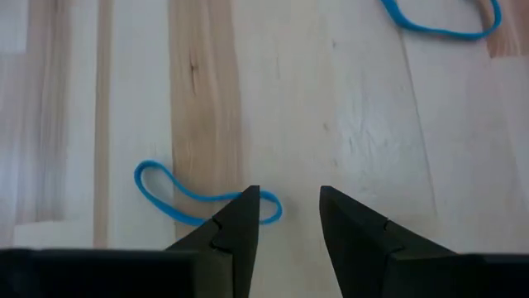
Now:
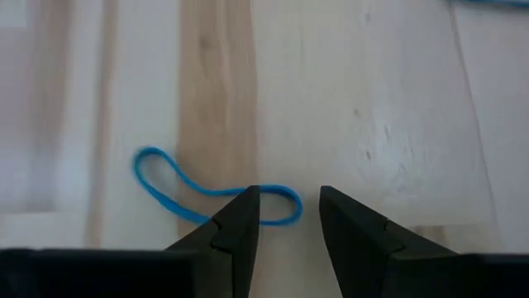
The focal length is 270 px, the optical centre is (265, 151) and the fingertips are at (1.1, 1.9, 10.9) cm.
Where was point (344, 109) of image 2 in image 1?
[315, 123]
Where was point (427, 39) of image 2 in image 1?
[383, 64]
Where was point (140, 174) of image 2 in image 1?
[141, 184]
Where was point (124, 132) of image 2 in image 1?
[124, 146]
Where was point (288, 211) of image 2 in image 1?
[271, 211]
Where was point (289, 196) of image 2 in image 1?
[269, 199]
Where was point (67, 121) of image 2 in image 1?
[69, 135]
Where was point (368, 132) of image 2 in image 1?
[335, 142]
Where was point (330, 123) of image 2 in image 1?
[303, 136]
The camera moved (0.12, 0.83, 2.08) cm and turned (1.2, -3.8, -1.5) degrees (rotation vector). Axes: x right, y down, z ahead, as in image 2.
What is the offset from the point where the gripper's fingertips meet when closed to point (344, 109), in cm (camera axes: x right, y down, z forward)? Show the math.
Match in image 1: (315, 123)
Lens distortion: small
Corrected for the turn = (315, 123) rotated by (-1.2, 3.8, 1.5) degrees = (334, 130)
Parallax in y = 130 - 109 = 21 px
Pixels from centre = 130 - 151 = -21 px
Depth = (focal length · move down - pixels from centre · move ahead) / parallax = (270 · 0.83 - (-21) · 2.08) / 21 = (224.1 - (-43.68)) / 21 = 267.78 / 21 = 12.8 cm
Right of the camera = (x - centre x) · depth / focal length = (344 - 265) · 12.8 / 270 = 3.7 cm
Down from the camera = (y - centre y) · depth / focal length = (109 - 151) · 12.8 / 270 = -2.0 cm
From the fingertips = (right, down, depth) - fingertips = (3.7, -2.0, 12.8) - (1.1, 1.9, 10.9) = (2.6, -3.9, 1.9) cm
Between the fingers? no
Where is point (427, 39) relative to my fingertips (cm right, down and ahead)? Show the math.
Match in image 1: (383, 64)
Lens distortion: small
Corrected for the turn = (383, 64) rotated by (-1.2, 3.8, 1.5) degrees = (406, 71)
Parallax in y = 71 - 39 = 32 px
Pixels from centre = 71 - 151 = -80 px
Depth = (focal length · move down - pixels from centre · move ahead) / parallax = (270 · 0.83 - (-80) · 2.08) / 32 = (224.1 - (-166.4)) / 32 = 390.5 / 32 = 12.2 cm
Right of the camera = (x - centre x) · depth / focal length = (427 - 265) · 12.2 / 270 = 7.3 cm
Down from the camera = (y - centre y) · depth / focal length = (39 - 151) · 12.2 / 270 = -5.1 cm
From the fingertips = (right, down, depth) - fingertips = (7.3, -5.1, 12.2) - (1.1, 1.9, 10.9) = (6.2, -7.0, 1.3) cm
Between the fingers? no
